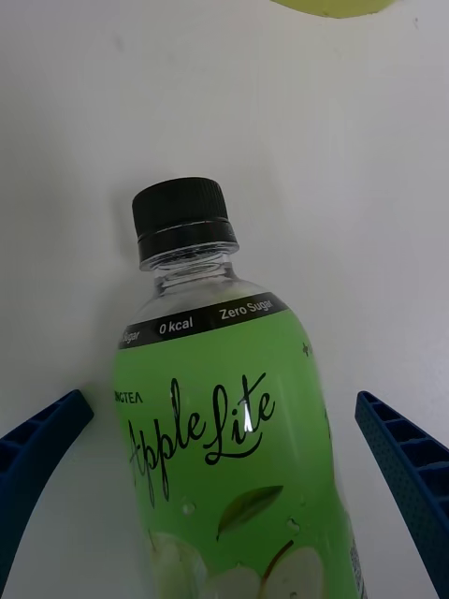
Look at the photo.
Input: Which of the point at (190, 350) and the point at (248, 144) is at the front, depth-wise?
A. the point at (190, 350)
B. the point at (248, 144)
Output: A
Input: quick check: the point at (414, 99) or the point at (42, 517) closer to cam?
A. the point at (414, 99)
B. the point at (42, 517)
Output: B
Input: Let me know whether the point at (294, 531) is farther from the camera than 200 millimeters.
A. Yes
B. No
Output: B
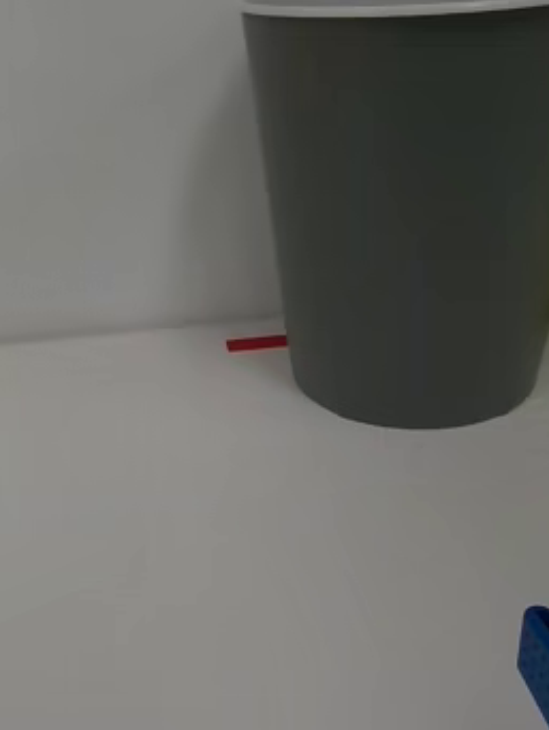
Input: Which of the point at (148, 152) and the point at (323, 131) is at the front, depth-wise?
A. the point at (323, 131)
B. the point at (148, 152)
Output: A
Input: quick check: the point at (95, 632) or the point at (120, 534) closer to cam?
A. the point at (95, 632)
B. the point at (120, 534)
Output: A
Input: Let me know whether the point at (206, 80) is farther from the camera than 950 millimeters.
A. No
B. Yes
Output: A
